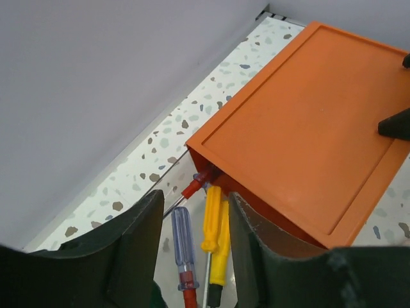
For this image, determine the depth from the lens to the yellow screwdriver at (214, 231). roughly 24 cm
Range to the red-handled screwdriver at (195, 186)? roughly 28 cm
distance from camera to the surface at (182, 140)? roughly 43 cm
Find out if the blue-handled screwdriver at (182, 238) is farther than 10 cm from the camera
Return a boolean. true
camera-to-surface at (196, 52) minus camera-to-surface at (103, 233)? roughly 41 cm
